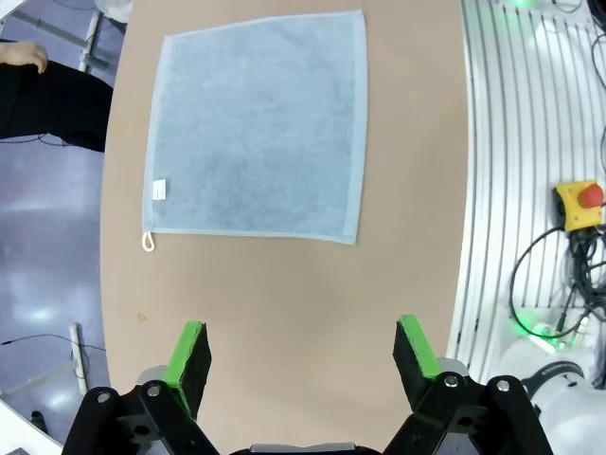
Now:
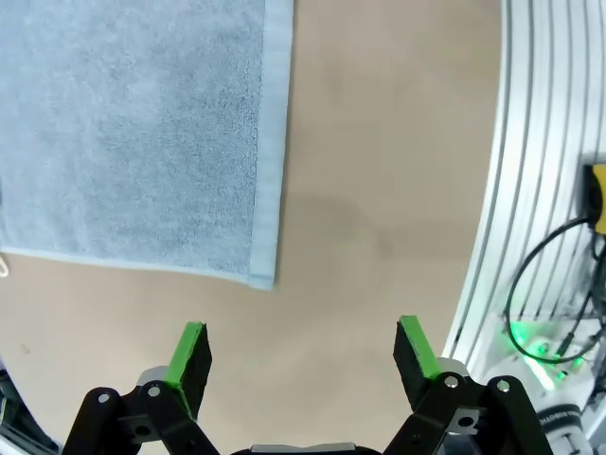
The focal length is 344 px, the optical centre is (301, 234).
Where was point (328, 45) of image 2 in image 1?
[384, 119]
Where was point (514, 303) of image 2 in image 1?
[516, 297]
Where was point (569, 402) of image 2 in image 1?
[569, 361]
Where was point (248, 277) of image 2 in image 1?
[341, 237]
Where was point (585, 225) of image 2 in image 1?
[561, 231]
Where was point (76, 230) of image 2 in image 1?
[231, 213]
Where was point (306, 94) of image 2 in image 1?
[374, 141]
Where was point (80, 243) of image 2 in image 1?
[232, 221]
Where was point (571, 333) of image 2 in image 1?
[564, 313]
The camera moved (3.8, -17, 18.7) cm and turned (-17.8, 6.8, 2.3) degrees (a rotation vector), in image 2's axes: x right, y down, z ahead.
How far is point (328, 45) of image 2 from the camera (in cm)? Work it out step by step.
Same point in image 1: (384, 119)
Lens distortion: too large to triangulate
Depth ≈ 19.5 cm
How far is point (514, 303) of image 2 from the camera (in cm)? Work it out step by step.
Same point in image 1: (516, 297)
Lens distortion: too large to triangulate
Depth ≈ 39.2 cm
